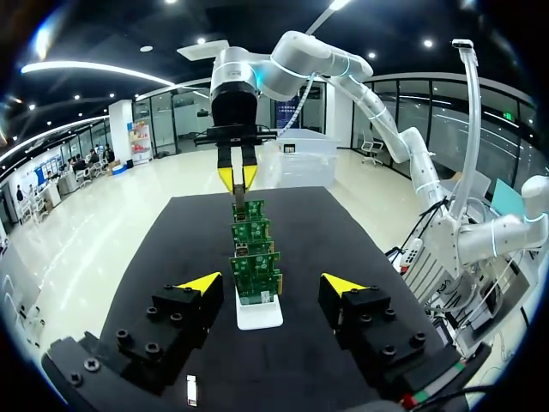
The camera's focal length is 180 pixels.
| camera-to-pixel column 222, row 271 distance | 37.9 cm |
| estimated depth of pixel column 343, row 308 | 6.8 cm |
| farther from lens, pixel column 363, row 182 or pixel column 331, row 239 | pixel column 363, row 182 |
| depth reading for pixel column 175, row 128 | 447.6 cm |
